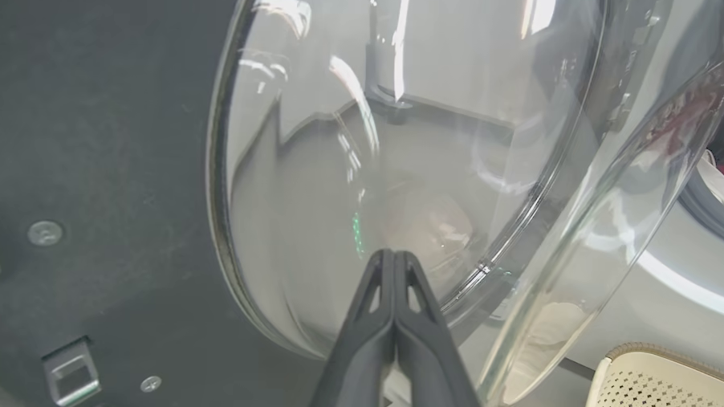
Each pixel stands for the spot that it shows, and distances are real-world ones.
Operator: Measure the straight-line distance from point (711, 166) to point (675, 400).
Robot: about 28.7 centimeters
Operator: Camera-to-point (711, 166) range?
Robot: about 34.9 centimeters
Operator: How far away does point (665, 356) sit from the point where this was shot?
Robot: about 41.8 centimeters
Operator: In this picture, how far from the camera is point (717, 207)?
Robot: about 34.7 centimeters
